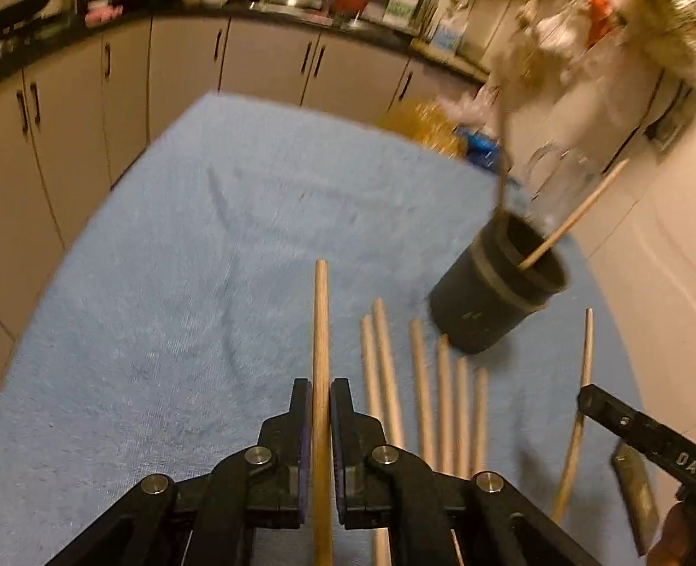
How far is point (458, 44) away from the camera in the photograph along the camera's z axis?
134.7cm

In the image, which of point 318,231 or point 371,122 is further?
point 371,122

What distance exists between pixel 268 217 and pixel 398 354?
0.544 ft

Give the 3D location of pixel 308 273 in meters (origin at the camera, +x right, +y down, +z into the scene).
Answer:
(-0.032, -0.008, 0.269)

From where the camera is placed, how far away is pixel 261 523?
60mm

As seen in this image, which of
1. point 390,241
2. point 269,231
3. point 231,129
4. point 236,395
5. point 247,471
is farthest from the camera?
point 231,129

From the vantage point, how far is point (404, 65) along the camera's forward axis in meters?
1.15

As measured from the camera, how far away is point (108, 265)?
8.19 inches

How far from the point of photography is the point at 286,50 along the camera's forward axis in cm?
109.9

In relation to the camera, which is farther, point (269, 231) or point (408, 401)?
point (269, 231)

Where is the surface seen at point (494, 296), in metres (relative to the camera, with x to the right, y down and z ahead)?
(0.105, 0.009, 0.224)

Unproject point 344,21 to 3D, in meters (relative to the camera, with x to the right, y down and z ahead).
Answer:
(0.014, -1.216, 1.208)

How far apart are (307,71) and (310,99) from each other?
12.9 cm

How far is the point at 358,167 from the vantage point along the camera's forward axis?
0.41 meters

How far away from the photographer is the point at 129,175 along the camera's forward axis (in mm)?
275

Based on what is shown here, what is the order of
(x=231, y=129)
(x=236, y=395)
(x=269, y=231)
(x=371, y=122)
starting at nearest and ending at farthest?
(x=236, y=395) → (x=269, y=231) → (x=231, y=129) → (x=371, y=122)

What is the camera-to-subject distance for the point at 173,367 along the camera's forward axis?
183 millimetres

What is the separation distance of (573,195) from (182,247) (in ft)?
1.80

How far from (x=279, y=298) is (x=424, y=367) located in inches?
4.77

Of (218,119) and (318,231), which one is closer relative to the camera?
(318,231)

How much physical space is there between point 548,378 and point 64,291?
436 millimetres

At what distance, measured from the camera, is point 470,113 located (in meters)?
1.07

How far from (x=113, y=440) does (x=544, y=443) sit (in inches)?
12.98
